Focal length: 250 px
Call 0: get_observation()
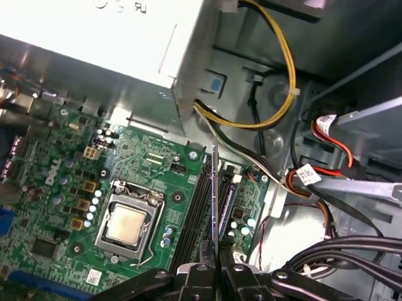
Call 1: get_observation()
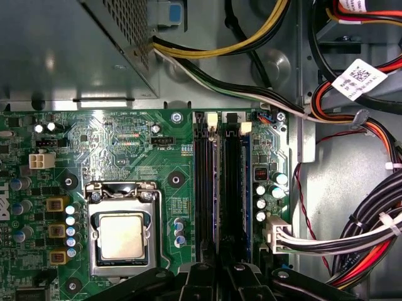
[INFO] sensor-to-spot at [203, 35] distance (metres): 0.183
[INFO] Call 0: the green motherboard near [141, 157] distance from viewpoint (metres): 0.241
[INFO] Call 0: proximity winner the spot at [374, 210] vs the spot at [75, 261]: spot at [374, 210]
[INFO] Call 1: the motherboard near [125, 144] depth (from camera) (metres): 0.174
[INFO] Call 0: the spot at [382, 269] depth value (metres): 0.157
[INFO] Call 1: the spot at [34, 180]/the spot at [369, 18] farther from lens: spot at [34, 180]
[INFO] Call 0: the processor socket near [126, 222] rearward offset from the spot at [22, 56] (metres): 0.102
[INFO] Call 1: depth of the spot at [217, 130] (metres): 0.167
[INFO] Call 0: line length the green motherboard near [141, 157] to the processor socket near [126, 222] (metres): 0.062
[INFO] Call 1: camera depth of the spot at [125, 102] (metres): 0.179
